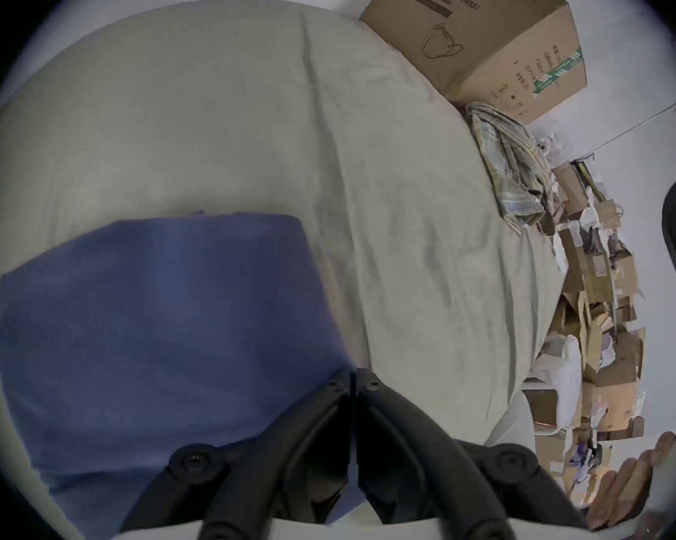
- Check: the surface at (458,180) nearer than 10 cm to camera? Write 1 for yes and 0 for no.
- 0
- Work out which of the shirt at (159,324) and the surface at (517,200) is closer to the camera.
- The shirt at (159,324).
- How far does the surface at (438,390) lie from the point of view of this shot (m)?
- 0.160 m.
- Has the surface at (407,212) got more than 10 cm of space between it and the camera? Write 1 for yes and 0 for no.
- 1
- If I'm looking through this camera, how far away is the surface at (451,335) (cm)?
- 18.1 cm.
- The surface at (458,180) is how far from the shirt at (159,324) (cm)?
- 35.9 cm.
